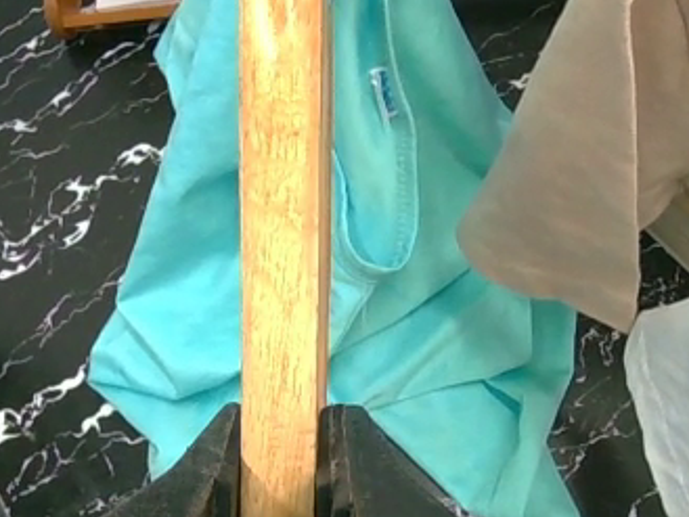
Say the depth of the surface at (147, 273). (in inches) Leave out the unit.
19.7
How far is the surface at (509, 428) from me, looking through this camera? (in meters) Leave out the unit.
0.492
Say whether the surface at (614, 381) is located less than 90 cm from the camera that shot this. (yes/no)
yes
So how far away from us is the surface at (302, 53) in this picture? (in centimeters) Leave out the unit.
10.6
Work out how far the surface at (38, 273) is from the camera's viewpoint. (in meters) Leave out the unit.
0.597
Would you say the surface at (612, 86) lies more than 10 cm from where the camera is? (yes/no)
yes
